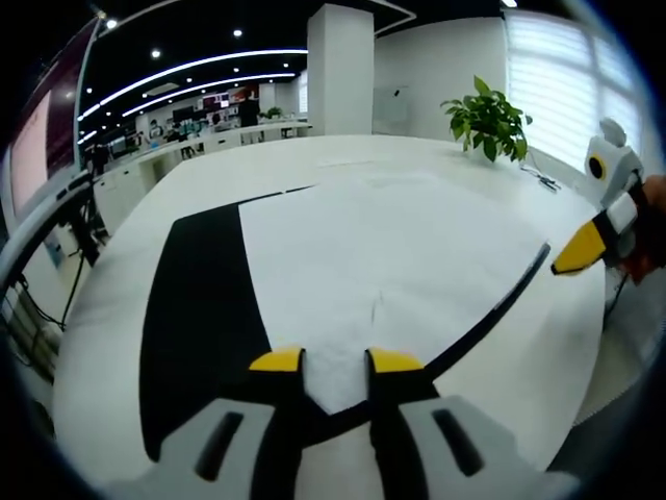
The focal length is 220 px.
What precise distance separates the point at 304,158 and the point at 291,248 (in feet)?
1.33

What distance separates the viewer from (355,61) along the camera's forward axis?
2055mm

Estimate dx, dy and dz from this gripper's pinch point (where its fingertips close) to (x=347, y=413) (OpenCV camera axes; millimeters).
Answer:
(3, 28, -24)

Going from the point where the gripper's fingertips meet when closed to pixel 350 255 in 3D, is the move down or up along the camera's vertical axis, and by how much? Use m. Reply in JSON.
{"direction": "up", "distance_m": 0.053}

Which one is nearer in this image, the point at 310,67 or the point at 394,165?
the point at 394,165

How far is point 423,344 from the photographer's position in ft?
0.39

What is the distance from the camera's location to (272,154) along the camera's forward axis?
1.990 ft

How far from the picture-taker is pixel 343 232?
0.733ft

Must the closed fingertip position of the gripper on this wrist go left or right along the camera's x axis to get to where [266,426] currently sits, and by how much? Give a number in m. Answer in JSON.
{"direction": "left", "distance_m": 0.024}

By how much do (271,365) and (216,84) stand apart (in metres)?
7.40

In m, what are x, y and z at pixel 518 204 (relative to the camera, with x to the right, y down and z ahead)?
(0.400, -0.097, 0.345)

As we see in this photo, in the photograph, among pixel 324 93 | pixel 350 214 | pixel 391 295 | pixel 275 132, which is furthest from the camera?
pixel 275 132

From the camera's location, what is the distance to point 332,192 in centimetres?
31.1

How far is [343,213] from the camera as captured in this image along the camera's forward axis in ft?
0.85

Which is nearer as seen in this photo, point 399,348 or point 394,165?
point 399,348

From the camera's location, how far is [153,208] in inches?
12.73

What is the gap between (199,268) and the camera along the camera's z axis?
0.18 metres

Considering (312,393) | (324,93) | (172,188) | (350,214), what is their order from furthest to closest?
(324,93) > (172,188) > (350,214) > (312,393)

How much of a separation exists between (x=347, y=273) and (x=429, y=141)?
1.23 metres

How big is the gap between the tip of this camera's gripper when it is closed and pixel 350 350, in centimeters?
0.8

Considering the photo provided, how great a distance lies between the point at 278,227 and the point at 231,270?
0.250 feet

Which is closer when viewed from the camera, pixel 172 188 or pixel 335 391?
pixel 335 391

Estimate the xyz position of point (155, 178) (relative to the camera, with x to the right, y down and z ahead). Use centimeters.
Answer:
(-218.6, -85.8, 188.7)

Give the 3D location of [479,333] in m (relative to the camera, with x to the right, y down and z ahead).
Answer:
(0.105, 0.062, 0.126)

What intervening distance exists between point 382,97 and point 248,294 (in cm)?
377.0

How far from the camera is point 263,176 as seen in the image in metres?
0.41

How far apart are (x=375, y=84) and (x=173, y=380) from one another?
4.41 metres
